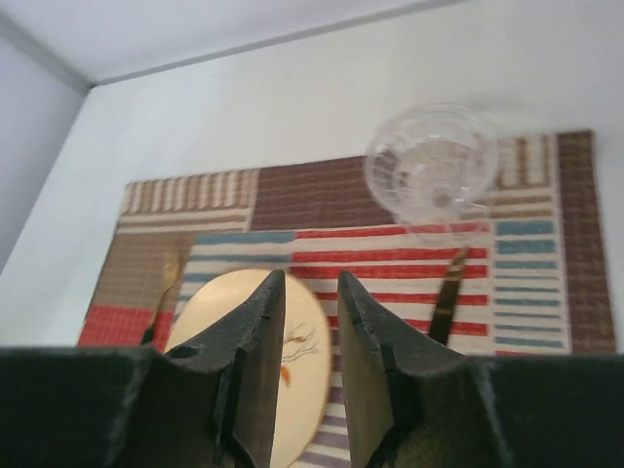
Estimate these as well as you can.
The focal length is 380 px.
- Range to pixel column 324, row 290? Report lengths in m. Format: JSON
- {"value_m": 0.390}
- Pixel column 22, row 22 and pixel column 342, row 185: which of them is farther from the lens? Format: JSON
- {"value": "pixel column 22, row 22"}
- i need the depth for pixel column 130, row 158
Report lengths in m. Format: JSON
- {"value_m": 0.634}
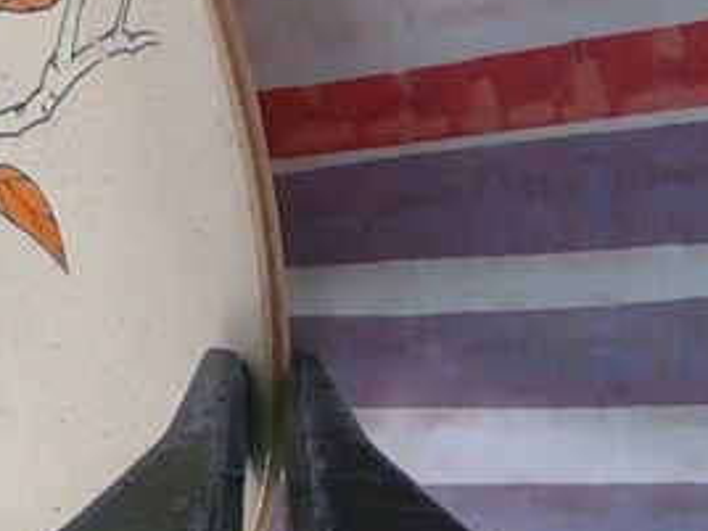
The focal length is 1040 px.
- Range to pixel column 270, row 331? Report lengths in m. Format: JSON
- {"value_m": 0.141}
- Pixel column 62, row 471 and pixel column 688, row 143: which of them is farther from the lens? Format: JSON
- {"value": "pixel column 62, row 471"}
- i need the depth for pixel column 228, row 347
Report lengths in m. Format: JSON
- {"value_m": 0.152}
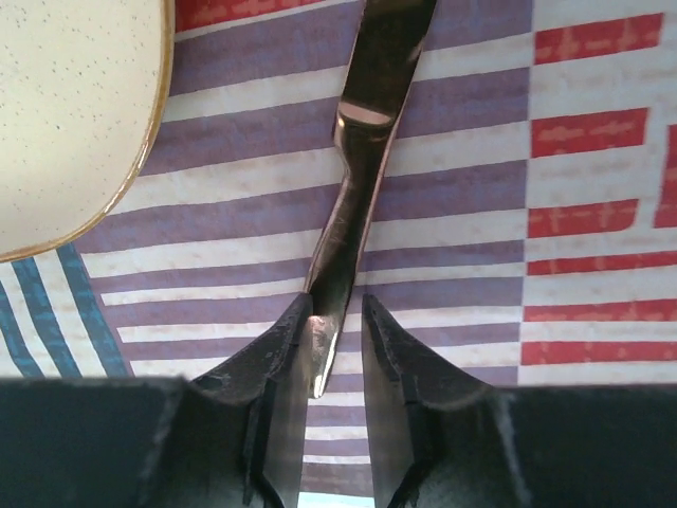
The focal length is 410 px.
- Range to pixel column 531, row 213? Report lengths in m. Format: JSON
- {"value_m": 0.132}
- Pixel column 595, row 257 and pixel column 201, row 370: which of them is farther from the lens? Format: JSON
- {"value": "pixel column 201, row 370"}
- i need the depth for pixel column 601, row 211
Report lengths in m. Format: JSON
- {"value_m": 0.129}
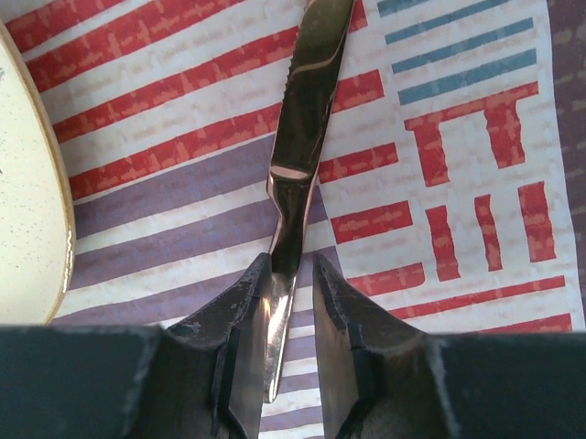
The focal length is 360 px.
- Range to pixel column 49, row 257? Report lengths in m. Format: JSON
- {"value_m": 0.155}
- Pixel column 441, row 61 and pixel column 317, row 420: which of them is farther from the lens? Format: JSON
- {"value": "pixel column 317, row 420"}
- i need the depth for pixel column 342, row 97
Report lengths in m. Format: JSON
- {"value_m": 0.136}
